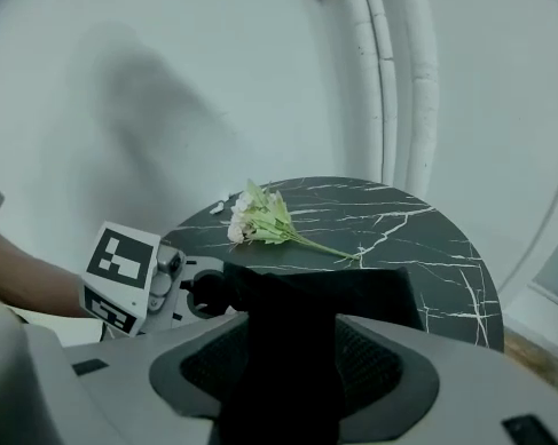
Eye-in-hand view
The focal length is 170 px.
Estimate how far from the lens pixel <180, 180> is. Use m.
Approximately 0.540 metres

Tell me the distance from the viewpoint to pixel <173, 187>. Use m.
Approximately 0.534 metres

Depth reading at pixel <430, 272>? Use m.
Approximately 0.201 metres

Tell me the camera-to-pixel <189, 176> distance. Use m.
Approximately 0.555 metres

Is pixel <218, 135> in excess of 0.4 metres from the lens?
Yes

